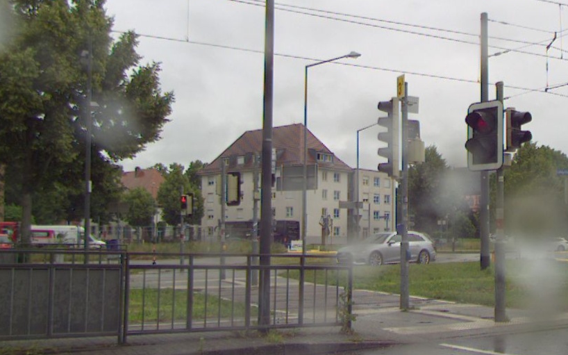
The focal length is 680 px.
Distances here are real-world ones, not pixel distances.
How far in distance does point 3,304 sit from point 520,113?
279 inches

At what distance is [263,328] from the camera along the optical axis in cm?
798

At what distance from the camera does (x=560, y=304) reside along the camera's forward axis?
11.2m

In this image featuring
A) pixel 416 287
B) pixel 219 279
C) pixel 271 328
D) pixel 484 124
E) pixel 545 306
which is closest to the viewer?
pixel 271 328

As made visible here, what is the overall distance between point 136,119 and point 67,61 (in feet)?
13.1

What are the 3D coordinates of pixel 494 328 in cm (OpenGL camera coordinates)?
(314, -215, -975)

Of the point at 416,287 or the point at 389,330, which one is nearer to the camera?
the point at 389,330

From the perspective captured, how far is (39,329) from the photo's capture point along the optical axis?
7.12 metres

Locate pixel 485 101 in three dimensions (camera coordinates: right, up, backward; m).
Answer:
(2.99, 1.07, -9.89)

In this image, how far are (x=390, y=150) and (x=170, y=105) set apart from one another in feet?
64.2

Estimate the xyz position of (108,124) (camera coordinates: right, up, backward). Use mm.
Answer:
(-7919, 2277, -32820)

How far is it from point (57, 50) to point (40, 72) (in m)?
1.29

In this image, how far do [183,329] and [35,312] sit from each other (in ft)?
5.39

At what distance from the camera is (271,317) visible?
980 cm

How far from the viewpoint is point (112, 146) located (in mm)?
30887

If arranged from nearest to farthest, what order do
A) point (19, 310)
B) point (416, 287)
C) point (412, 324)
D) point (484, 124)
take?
point (19, 310) → point (412, 324) → point (484, 124) → point (416, 287)

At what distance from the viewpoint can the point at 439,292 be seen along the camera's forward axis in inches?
551

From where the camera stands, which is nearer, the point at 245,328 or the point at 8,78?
the point at 245,328

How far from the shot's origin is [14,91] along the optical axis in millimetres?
26058

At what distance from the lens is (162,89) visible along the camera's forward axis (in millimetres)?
30021

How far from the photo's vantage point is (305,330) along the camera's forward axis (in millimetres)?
8253

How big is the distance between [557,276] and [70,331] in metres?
14.0

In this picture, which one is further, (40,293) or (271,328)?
(271,328)
